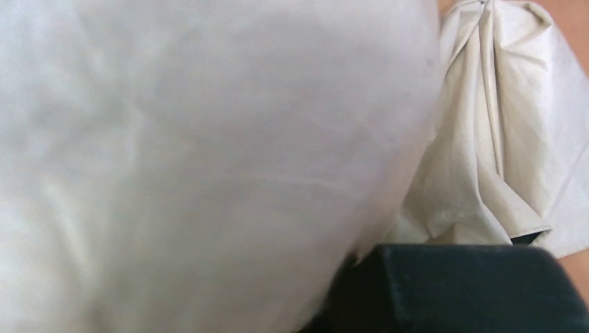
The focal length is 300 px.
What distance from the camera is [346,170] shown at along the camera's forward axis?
5.83 inches

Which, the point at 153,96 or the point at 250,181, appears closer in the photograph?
the point at 250,181

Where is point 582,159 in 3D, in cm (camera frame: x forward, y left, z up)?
(13.8, -13.6, 0.2)

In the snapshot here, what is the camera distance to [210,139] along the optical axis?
0.490 feet

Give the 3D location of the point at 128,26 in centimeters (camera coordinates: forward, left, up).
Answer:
(17.7, 9.8, 8.3)

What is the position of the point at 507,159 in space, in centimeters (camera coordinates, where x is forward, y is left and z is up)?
(14.2, -10.4, 0.3)

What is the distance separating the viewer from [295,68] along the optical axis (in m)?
0.164

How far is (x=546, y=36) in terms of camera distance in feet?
0.466

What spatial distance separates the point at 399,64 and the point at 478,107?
44 millimetres

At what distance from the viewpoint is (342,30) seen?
162 mm

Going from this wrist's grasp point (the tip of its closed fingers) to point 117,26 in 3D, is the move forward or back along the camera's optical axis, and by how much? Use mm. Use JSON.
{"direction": "forward", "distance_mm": 28}

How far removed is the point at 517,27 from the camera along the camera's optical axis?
145mm

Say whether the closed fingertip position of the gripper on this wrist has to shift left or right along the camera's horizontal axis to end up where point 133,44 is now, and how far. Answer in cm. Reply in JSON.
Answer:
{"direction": "left", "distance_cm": 8.8}

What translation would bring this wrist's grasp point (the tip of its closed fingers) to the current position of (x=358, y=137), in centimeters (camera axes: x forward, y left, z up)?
(0.6, -4.1, 3.2)

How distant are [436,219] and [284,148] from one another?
0.260 feet

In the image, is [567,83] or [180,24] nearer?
[567,83]

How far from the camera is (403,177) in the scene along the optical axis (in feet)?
0.496

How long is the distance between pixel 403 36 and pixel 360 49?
2.3 centimetres

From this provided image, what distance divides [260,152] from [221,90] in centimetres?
4.3

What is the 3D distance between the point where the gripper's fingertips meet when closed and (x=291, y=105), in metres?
0.051

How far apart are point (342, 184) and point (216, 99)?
80mm

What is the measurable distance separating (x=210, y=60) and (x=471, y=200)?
151 mm

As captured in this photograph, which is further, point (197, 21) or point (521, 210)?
point (197, 21)

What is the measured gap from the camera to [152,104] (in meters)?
0.164

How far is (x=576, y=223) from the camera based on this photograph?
0.444 ft
